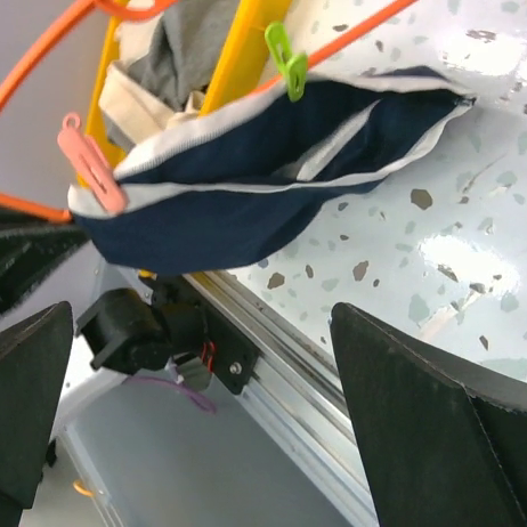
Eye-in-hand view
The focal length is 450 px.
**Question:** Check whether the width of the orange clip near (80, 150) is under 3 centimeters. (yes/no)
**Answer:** yes

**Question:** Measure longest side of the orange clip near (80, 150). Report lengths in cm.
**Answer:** 6.2 centimeters.

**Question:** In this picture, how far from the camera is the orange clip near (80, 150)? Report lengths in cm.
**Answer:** About 26.1 centimeters from the camera.

